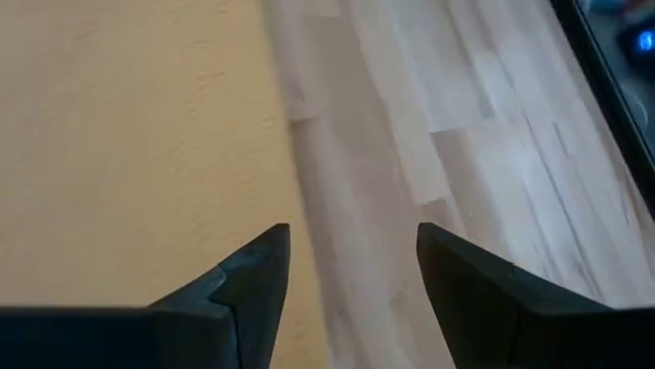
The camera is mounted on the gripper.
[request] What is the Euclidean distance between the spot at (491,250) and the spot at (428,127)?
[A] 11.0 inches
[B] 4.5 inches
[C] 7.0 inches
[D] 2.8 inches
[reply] [B] 4.5 inches
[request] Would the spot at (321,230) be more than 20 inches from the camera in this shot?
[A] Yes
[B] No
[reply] [B] No
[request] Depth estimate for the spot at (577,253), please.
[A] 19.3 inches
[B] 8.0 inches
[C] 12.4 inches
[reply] [C] 12.4 inches
